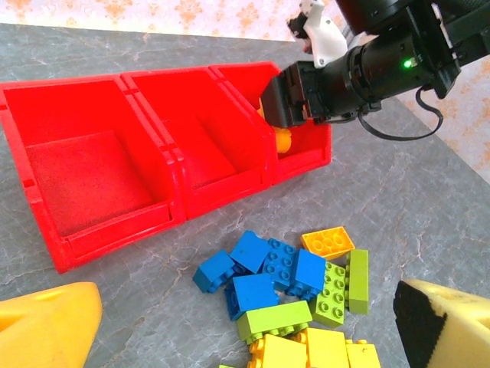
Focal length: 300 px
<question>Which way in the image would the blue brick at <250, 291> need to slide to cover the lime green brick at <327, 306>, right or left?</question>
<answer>Right.</answer>
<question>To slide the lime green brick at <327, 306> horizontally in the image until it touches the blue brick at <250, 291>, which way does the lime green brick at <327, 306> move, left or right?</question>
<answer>Left.</answer>
